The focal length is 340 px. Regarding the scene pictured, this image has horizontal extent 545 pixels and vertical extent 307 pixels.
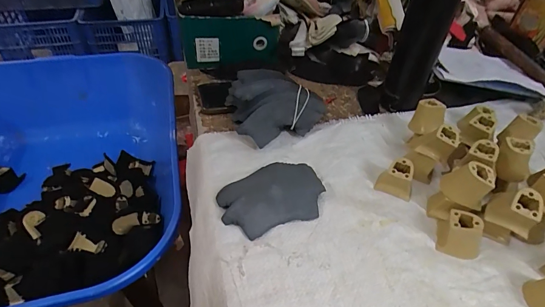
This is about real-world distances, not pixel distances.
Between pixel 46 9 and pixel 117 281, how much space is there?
1.748 m

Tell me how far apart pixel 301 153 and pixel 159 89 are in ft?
1.540

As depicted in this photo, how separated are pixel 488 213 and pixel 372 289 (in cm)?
16.0

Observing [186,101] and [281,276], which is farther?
[186,101]

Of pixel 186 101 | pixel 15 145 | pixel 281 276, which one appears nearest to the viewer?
pixel 281 276

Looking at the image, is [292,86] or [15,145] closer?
[292,86]

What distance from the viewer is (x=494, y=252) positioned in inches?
14.79

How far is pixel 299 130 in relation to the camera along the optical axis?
49.5 cm

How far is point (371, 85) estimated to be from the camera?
640 millimetres

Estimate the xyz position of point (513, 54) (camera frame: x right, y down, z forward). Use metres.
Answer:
(0.459, -0.189, 0.647)

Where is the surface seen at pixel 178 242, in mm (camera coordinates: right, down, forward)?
(-320, 304, 1154)

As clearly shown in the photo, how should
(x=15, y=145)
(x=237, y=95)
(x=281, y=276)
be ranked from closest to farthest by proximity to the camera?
(x=281, y=276) < (x=237, y=95) < (x=15, y=145)

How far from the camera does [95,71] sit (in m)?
0.822

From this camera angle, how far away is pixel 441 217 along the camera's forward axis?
40.4cm

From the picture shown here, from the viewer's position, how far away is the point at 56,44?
1647 millimetres

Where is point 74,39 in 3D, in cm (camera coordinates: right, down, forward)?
(-93.6, -53.9, 161.0)

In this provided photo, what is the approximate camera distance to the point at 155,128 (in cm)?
84.5

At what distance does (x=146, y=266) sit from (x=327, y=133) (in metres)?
0.309

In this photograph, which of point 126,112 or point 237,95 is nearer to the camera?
point 237,95

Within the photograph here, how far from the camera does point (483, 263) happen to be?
0.363 m

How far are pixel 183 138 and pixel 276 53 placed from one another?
1.863 ft

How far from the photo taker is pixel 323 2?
2.543ft

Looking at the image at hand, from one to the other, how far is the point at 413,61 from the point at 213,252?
1.348 feet
